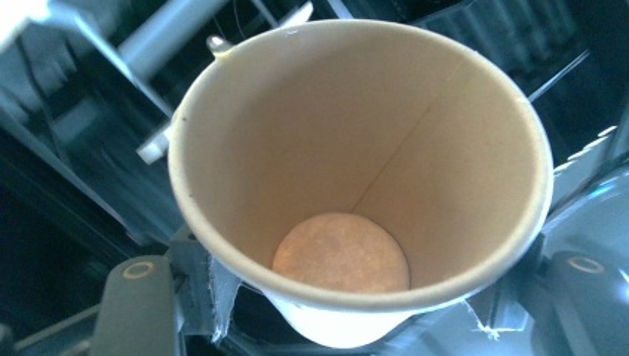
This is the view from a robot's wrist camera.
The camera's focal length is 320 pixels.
(1) More than 9cm between the camera and the brown paper cup seen at (364, 184)? Yes or no?
Solution: yes
(2) More than 300cm between the camera and the spot at pixel (208, 21)? Yes or no?
Solution: no
(3) More than 300cm between the camera and the spot at pixel (70, 48)? Yes or no?
Solution: no
(4) More than 200cm between the camera and the spot at pixel (146, 249)? Yes or no?
Solution: no
